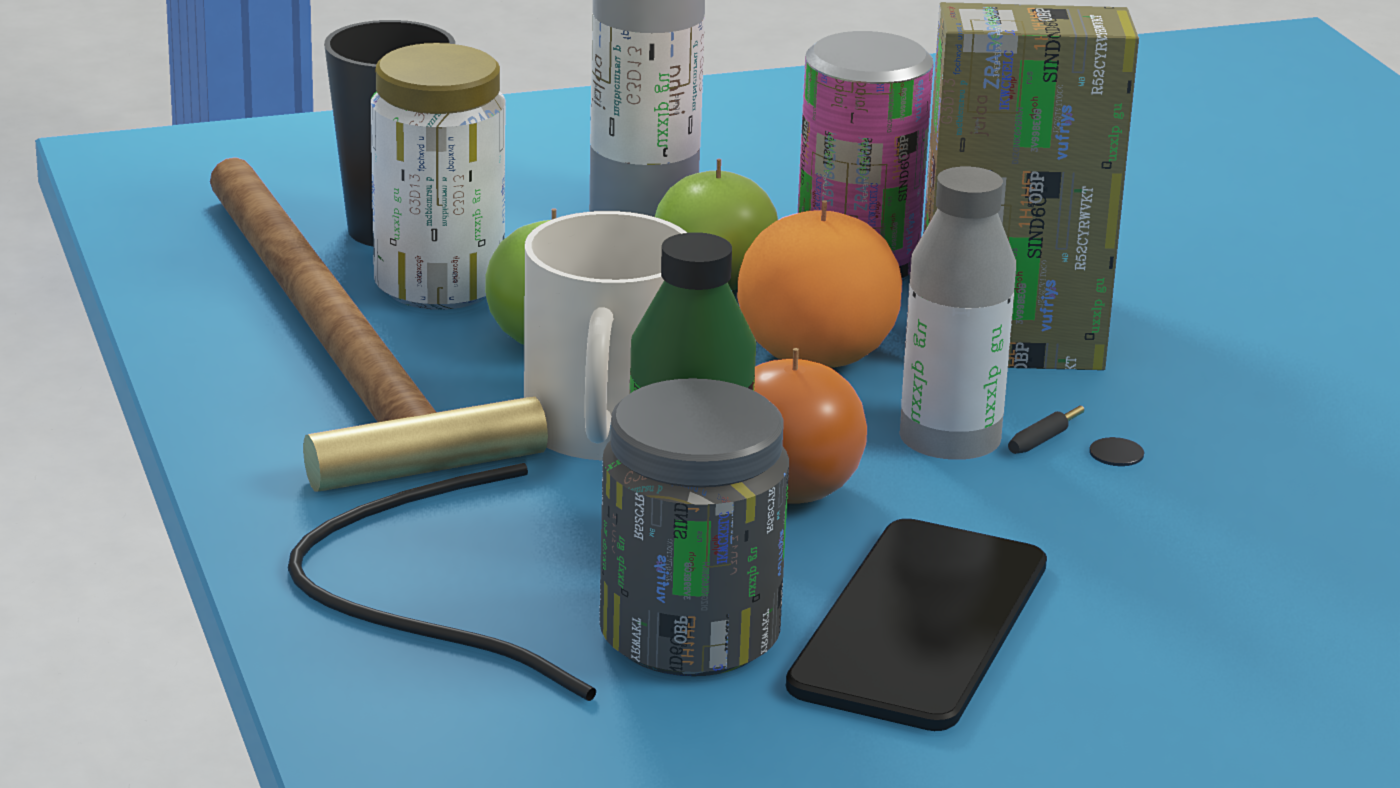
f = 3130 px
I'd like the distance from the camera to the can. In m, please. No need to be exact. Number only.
1.6
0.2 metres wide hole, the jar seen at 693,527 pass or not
yep
